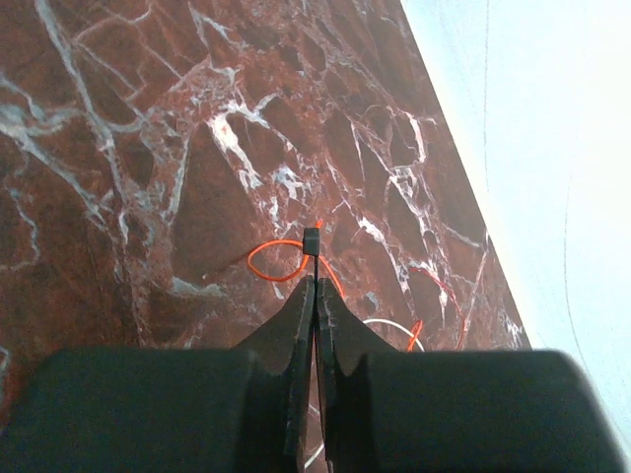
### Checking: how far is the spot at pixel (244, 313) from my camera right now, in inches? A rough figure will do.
Roughly 9 inches.

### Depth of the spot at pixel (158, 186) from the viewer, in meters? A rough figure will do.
Maybe 0.20 meters.

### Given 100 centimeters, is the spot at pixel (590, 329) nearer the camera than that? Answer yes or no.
Yes

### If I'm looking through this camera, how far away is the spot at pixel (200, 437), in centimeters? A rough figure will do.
Roughly 3 centimeters from the viewpoint.

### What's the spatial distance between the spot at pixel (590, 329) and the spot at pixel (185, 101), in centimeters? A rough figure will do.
Roughly 63 centimeters in a straight line.

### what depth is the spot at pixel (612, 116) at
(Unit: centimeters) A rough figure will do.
Roughly 47 centimeters from the viewpoint.

